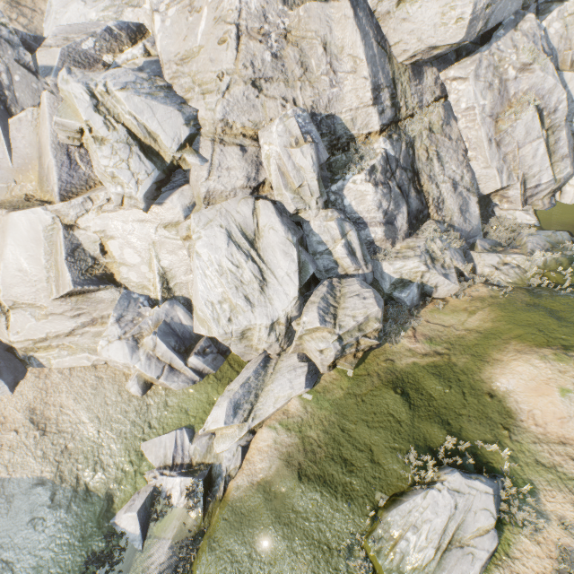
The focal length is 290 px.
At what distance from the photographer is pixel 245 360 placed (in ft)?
42.7

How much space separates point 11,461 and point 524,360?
19265 mm

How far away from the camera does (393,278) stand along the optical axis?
12.6 meters

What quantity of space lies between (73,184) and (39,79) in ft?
15.8

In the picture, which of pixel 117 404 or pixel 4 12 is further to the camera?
pixel 4 12

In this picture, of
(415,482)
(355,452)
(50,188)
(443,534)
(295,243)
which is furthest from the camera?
(50,188)

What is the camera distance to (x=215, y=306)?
11844 mm

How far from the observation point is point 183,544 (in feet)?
31.0

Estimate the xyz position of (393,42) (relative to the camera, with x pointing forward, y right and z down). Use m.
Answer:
(12.74, 4.72, -10.85)

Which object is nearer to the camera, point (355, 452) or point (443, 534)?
point (443, 534)

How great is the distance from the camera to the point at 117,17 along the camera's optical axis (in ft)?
53.1

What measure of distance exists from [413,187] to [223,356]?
39.6 ft

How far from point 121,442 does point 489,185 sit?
810 inches

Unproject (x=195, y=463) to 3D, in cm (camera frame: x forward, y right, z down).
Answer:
(1073, -340, 659)

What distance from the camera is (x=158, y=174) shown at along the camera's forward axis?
1222 cm

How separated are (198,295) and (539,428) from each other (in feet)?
40.9

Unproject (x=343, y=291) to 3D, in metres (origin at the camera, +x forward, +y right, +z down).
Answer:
(11.67, 2.32, 0.20)

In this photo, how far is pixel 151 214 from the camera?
42.2 ft

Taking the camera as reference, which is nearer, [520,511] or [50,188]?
[520,511]

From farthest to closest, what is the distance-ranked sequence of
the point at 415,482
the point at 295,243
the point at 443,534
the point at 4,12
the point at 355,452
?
the point at 4,12
the point at 295,243
the point at 355,452
the point at 415,482
the point at 443,534

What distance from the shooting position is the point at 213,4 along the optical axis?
12.4m

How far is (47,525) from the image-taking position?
10.1m

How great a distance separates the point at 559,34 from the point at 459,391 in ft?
56.5
